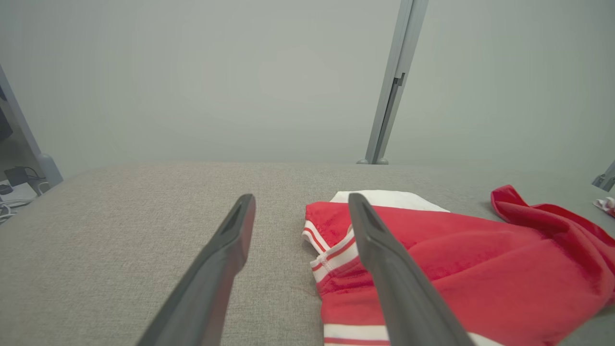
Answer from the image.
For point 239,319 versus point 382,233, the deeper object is point 239,319.
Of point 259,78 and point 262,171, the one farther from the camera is point 259,78.
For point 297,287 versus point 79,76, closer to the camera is point 297,287.
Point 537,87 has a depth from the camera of 68.5 cm.
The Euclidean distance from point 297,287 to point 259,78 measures 55.3 cm.
